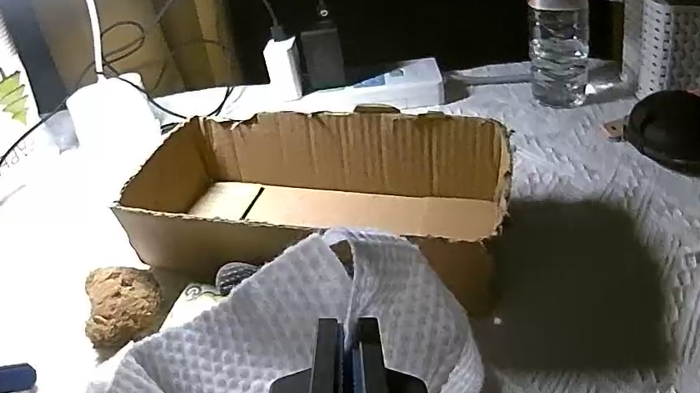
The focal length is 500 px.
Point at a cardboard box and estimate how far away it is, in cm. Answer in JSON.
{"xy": [221, 194], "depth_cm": 42.8}
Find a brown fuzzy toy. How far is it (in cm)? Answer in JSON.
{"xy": [126, 297], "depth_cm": 30.4}
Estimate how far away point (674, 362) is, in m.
0.233
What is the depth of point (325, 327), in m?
0.120
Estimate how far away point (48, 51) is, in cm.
62.7
